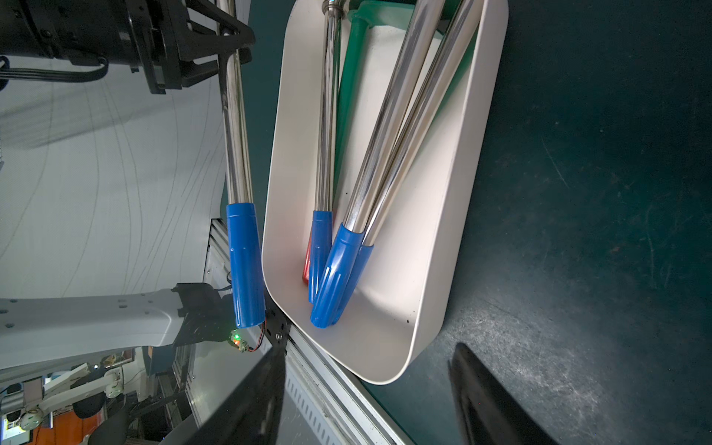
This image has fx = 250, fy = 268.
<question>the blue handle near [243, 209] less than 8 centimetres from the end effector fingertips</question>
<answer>No</answer>
